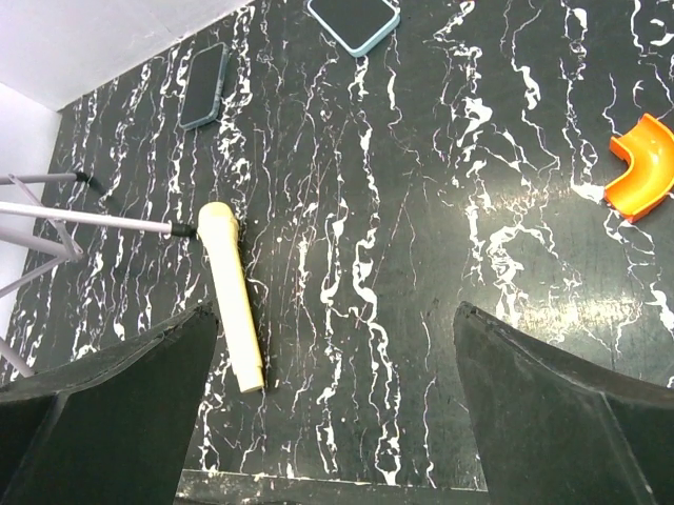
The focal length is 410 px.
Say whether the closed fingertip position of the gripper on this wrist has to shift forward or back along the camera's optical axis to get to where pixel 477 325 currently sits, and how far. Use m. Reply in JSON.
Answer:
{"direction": "back", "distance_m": 0.027}

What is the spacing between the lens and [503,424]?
0.104m

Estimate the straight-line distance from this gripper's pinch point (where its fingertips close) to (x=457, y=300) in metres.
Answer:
0.253

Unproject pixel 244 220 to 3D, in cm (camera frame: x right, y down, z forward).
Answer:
(-12.0, -4.7, 53.5)

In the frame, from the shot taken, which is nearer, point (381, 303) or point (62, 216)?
point (381, 303)

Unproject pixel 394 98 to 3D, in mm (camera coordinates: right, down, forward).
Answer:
(66, -185, 480)

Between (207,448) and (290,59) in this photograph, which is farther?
(290,59)

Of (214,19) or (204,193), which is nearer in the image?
(204,193)

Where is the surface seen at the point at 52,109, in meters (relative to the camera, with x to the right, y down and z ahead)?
(-0.638, -0.328, 0.912)

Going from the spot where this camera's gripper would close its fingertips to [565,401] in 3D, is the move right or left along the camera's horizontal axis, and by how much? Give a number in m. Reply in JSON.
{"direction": "right", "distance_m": 0.044}

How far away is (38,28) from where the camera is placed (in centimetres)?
74.5

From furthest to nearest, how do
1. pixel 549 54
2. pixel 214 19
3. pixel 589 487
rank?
pixel 214 19, pixel 549 54, pixel 589 487

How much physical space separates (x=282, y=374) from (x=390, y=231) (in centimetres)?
18.9

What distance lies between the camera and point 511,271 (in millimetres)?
361

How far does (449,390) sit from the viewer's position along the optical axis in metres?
0.356

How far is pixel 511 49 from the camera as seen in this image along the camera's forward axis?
0.426 meters

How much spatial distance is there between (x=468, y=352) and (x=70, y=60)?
978mm

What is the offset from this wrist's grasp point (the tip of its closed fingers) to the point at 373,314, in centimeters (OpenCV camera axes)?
(3.7, 3.7, 26.2)

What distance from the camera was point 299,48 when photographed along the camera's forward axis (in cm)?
58.7

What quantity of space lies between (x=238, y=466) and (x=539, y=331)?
0.328 meters

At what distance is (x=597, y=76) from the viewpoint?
0.376m

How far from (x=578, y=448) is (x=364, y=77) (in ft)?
1.667

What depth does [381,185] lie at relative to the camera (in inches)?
17.77

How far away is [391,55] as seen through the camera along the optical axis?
0.502 metres

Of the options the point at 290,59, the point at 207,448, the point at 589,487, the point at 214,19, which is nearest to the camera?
the point at 589,487

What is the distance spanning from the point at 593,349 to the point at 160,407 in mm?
323

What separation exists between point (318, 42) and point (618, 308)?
48.9 centimetres
